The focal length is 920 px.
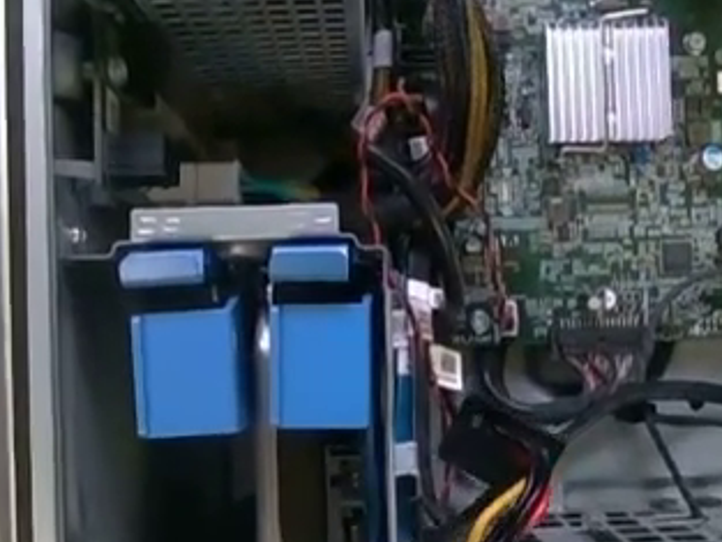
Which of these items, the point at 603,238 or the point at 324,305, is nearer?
the point at 324,305

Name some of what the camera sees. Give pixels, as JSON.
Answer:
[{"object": "yellow-red-black disk wire", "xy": [501, 515]}]

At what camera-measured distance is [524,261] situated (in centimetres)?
33.1

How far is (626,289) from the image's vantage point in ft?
1.086

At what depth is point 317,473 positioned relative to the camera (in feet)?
0.643

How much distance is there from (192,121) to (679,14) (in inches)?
7.31

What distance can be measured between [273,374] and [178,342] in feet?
0.069

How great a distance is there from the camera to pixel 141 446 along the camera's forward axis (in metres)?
0.247

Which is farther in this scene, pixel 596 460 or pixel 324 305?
pixel 596 460

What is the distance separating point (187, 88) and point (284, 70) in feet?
0.097

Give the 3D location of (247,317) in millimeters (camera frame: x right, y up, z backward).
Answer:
(-25, -10, -204)

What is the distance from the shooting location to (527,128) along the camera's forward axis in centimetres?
33.4

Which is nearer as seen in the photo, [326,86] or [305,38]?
[305,38]

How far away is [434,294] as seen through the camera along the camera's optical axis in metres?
0.289

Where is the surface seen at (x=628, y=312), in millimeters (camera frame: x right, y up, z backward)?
(97, -15, -331)

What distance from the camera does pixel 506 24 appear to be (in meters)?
0.337

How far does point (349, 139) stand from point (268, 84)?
1.93 inches

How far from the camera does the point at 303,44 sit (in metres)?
0.251
